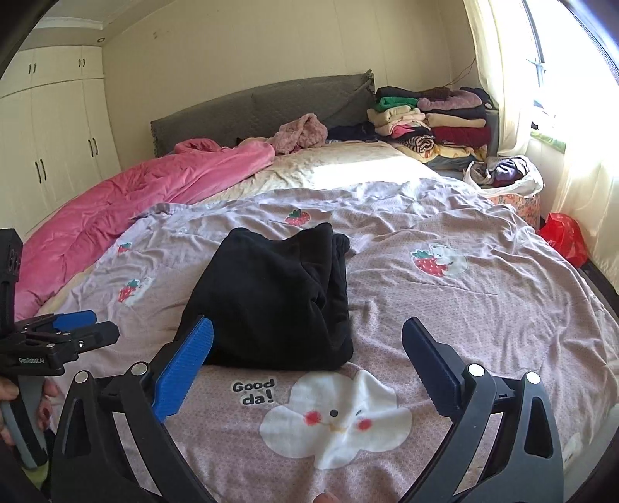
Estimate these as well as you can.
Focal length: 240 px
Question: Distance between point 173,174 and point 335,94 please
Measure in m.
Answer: 1.54

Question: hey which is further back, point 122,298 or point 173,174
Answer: point 173,174

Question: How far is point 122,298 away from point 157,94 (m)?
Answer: 2.50

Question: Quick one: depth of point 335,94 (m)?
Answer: 1.69

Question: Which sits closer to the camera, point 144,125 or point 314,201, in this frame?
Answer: point 314,201

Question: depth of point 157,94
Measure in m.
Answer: 1.69

